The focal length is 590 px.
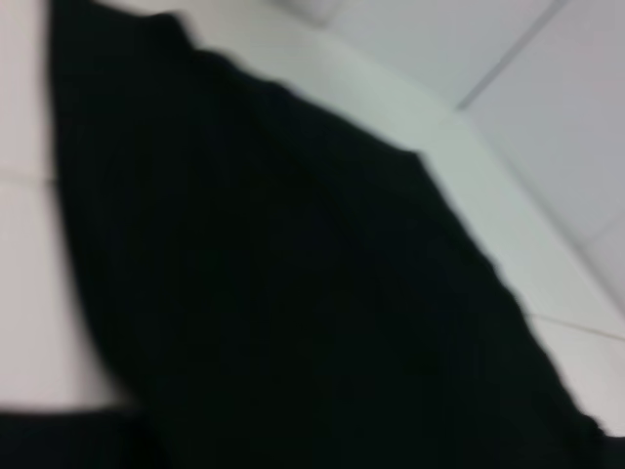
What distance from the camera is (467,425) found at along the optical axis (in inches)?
17.59

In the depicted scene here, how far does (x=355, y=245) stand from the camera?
54.2 centimetres

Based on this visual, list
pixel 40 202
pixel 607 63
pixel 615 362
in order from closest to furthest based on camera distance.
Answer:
pixel 40 202 → pixel 615 362 → pixel 607 63

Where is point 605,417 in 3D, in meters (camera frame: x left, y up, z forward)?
(-0.315, -0.189, 0.632)

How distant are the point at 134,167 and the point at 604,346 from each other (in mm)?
664

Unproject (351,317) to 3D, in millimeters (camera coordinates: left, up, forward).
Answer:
(-34, -61, 454)

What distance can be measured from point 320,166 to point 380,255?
12.1cm

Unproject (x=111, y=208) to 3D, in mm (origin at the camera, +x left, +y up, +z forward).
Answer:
(122, 18, 376)

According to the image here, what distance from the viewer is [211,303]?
0.367 metres

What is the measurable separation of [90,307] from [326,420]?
15.2 cm

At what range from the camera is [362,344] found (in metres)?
0.438

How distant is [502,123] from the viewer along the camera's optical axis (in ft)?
3.766

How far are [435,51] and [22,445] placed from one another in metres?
1.030

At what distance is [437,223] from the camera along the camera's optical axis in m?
0.710

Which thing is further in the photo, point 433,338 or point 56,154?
point 433,338

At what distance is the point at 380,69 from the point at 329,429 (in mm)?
861

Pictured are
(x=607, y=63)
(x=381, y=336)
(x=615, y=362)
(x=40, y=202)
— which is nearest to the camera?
(x=40, y=202)

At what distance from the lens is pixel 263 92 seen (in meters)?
0.649

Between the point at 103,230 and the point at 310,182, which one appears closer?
the point at 103,230

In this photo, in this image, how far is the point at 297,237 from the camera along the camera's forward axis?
0.485 metres

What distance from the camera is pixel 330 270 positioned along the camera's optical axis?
483 millimetres

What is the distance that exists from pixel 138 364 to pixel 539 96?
1.004m

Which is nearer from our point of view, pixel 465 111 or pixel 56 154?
pixel 56 154
